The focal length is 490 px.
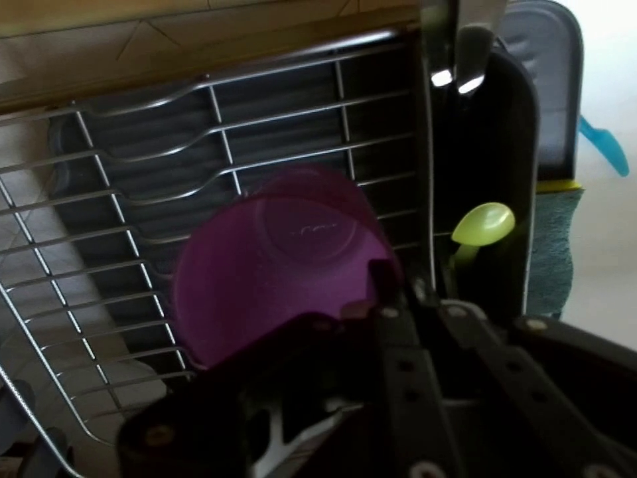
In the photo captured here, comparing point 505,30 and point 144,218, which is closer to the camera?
point 505,30

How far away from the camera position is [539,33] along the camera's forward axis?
327 mm

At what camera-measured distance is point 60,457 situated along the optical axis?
1.245 ft

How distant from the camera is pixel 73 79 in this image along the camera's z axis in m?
0.270

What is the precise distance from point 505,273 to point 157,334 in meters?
0.290

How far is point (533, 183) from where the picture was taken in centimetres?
25.3

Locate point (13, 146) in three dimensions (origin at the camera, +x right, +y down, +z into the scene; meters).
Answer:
(-0.226, -0.069, 0.355)

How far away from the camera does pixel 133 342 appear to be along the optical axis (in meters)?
0.431

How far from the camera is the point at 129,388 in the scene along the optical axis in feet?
1.477

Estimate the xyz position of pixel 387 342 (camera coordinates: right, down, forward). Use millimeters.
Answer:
(15, 23, 108)

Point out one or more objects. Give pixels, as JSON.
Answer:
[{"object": "wire rack", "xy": [221, 125]}]

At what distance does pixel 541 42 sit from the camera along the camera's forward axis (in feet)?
1.081

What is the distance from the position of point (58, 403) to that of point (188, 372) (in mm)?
108

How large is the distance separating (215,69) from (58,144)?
16.7 cm

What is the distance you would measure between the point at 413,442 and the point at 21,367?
0.394 m

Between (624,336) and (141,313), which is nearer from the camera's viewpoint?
(141,313)

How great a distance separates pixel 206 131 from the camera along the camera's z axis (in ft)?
1.105
